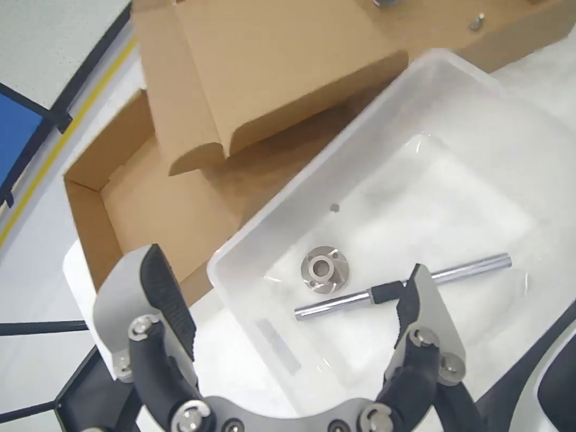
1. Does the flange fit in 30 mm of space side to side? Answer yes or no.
no
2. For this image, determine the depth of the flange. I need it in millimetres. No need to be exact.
294
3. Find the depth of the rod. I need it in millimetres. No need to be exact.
290
